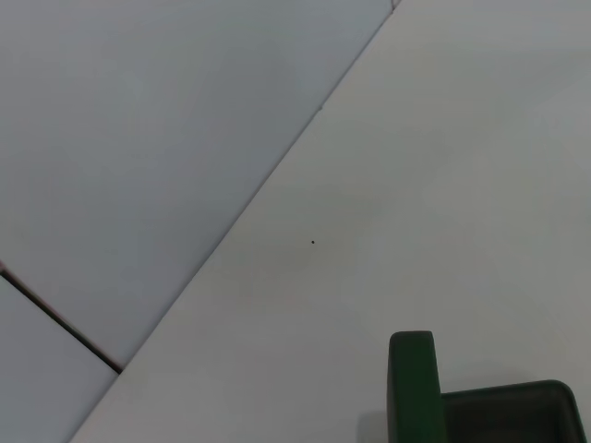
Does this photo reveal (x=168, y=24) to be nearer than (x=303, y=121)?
Yes

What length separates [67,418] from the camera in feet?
1.17

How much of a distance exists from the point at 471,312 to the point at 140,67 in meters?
0.24

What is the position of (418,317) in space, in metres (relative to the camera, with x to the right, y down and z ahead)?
(0.076, 0.054, 0.330)

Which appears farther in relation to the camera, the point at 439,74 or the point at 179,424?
the point at 439,74

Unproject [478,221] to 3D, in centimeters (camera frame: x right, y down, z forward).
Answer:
(12.0, -0.2, 35.9)

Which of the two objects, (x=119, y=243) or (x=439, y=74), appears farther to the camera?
(x=439, y=74)

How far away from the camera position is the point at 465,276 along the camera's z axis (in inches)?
13.25

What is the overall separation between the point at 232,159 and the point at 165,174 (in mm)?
61

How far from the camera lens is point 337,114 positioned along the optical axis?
0.47 meters

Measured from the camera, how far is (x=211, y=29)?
0.36 m

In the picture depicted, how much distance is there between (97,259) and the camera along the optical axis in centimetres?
34.2

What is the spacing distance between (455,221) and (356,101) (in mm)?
160

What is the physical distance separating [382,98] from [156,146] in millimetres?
207

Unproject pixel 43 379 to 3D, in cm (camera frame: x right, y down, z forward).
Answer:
(-14.4, 9.2, 33.4)

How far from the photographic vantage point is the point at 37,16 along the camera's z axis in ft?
0.91

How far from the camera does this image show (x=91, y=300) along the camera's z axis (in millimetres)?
347

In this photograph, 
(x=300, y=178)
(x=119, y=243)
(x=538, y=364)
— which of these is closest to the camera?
(x=538, y=364)

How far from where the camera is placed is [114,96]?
0.32 meters

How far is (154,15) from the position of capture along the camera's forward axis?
1.082 ft

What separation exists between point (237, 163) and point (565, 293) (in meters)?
0.23

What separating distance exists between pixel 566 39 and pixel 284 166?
24.0cm

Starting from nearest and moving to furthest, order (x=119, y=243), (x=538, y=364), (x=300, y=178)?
(x=538, y=364) → (x=119, y=243) → (x=300, y=178)
